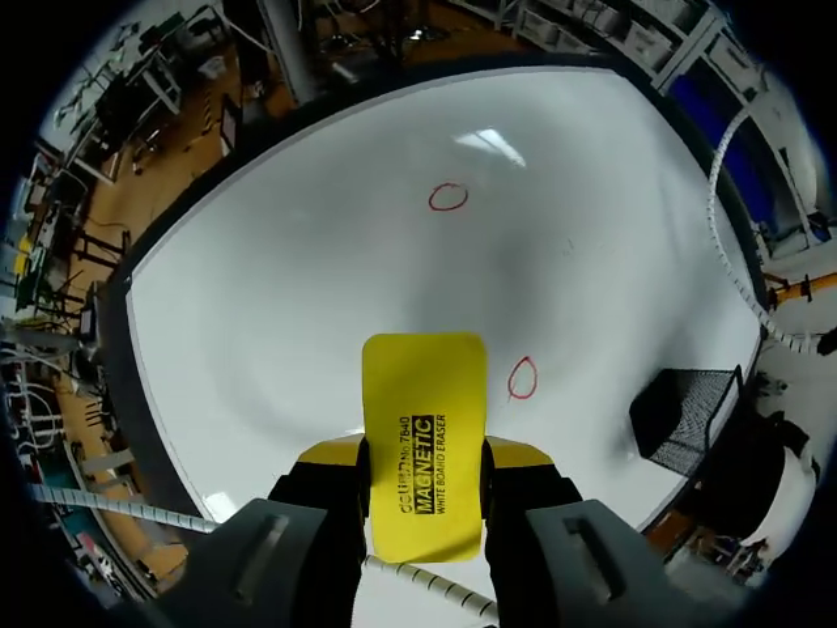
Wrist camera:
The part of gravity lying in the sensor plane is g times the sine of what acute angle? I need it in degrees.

8

